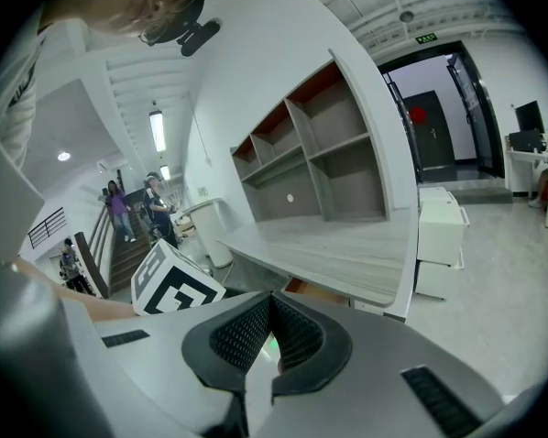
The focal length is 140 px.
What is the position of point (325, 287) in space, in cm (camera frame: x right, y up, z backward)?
(9.7, -12.8, -23.4)

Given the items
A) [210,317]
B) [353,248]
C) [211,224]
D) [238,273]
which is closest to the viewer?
[210,317]

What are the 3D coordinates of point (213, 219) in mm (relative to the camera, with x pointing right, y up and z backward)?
(-648, -4, -1427)

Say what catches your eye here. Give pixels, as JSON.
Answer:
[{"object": "white cabinet", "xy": [438, 238]}]

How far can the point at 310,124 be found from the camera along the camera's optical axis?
54.2cm

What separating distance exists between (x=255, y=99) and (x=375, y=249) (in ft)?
3.36

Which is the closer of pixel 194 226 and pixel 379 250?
pixel 379 250

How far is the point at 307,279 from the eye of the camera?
0.888 ft

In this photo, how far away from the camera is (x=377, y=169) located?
437 millimetres

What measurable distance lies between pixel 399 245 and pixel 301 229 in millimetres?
373

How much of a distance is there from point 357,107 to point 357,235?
18.56 inches

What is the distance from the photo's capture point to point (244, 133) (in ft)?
3.10

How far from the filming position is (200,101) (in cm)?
126.6

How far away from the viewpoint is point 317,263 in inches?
12.23

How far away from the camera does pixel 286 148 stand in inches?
28.61

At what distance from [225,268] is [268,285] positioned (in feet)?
2.12

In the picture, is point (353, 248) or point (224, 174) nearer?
point (353, 248)

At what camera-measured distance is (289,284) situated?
0.40 metres
